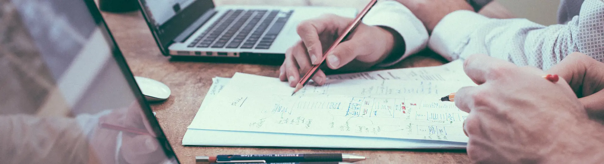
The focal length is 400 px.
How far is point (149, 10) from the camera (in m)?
0.52
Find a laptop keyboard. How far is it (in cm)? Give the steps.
Pixel: (243, 29)
Opposite edges: (187, 46), (291, 14)
Size in the image = √((291 - 187)² + (46 - 14)²) = 109 px
Real size ≈ 15.9 cm
Depth = focal length · real size / size in the image = 400 · 15.9 / 109 = 58.3 cm
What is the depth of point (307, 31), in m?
0.46
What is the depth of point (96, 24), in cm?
25.4
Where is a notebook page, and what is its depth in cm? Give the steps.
Pixel: (339, 109)
Opposite edges: (202, 112), (465, 114)
Size in the image = √((465 - 202)² + (114 - 112)²) = 263 px
Real size ≈ 26.1 cm
Depth = focal length · real size / size in the image = 400 · 26.1 / 263 = 39.7 cm
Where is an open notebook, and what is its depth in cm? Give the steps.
Pixel: (344, 141)
Opposite edges: (187, 131), (470, 83)
Size in the image = √((470 - 187)² + (131 - 83)²) = 287 px
Real size ≈ 26.4 cm
Depth = focal length · real size / size in the image = 400 · 26.4 / 287 = 36.8 cm
